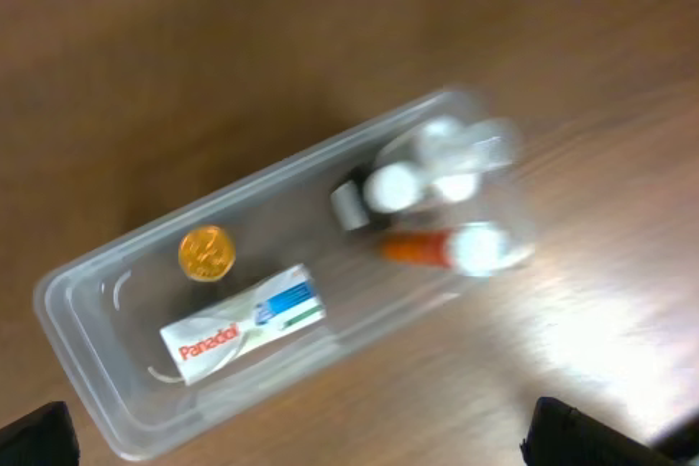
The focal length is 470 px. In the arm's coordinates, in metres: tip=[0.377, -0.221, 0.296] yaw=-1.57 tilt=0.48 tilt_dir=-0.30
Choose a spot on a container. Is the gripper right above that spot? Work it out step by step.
Container: at (118, 294)
Going straight down, the gripper lands at: (251, 303)
Offset right in the picture ≈ -0.107 m
Offset up in the picture ≈ 0.005 m
Picture right, in the arm's axes = (cos(yaw), sin(yaw)) = (cos(-1.57), sin(-1.57)) = (0.001, -1.000)
Picture up, in the arm's axes = (-sin(yaw), cos(yaw)) = (1.000, 0.001)
Move = offset right × picture right + offset up × picture up = -0.107 × (0.001, -1.000) + 0.005 × (1.000, 0.001) = (0.005, 0.107) m
New position = tip + move = (0.377, -0.221) + (0.005, 0.107) = (0.382, -0.114) m
Length of the move = √(0.005² + 0.107²) = 0.107 m
Lined up (within 0.02 m)? 0.107 ≥ 0.02, so no
